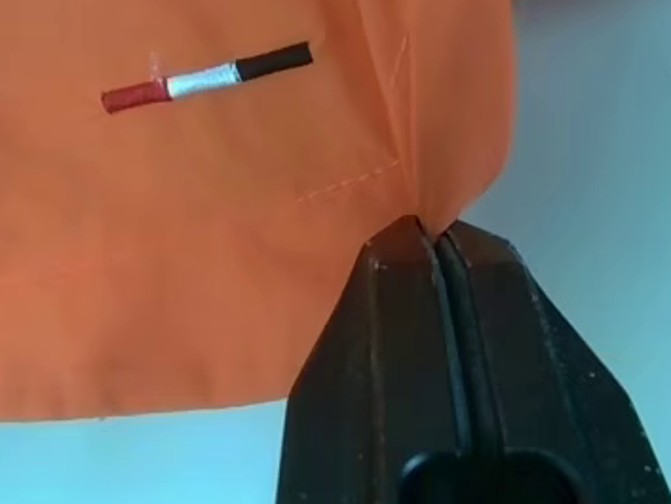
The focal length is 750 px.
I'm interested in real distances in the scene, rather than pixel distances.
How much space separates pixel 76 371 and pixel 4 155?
39 millimetres

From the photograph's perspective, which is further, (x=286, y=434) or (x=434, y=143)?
(x=434, y=143)

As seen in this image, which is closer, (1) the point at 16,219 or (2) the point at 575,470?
(2) the point at 575,470

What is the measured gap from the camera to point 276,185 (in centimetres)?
11.6

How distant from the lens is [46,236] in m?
0.128

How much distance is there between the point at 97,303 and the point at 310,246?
1.49 inches

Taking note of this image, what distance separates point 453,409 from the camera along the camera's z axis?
0.065 m

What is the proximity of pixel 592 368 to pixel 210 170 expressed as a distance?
7.1 centimetres

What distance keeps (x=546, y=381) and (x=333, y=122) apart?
58mm

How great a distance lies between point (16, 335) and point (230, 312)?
0.040m

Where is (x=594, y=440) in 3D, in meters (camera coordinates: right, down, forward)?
(0.022, 0.016, 0.063)

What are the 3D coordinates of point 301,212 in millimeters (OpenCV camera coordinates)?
(-5, -6, 115)

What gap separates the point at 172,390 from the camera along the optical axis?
0.388ft

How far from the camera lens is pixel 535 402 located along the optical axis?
6.4 centimetres

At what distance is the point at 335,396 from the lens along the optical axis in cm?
6.7

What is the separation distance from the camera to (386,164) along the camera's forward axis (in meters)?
0.108

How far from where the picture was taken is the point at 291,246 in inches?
4.51

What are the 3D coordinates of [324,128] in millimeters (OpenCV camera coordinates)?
(-2, -19, 113)

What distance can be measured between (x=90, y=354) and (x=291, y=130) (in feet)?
0.160

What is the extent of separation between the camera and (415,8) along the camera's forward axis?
9.5cm

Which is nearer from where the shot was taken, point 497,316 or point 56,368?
point 497,316
